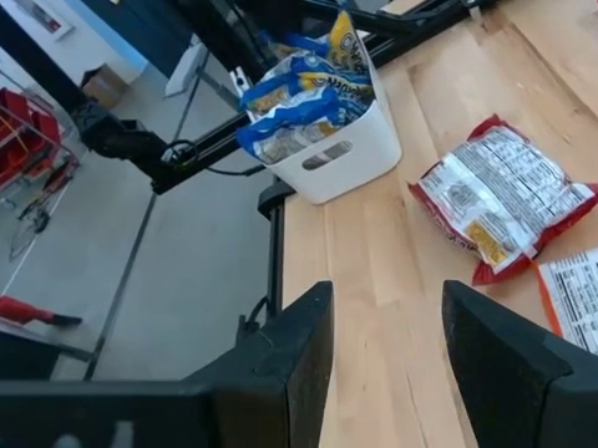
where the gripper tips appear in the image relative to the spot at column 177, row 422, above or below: Above
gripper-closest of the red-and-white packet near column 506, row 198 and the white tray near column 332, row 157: The red-and-white packet
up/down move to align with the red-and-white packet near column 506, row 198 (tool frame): Down by 2.9 cm
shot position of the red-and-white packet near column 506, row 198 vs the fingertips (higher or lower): Higher
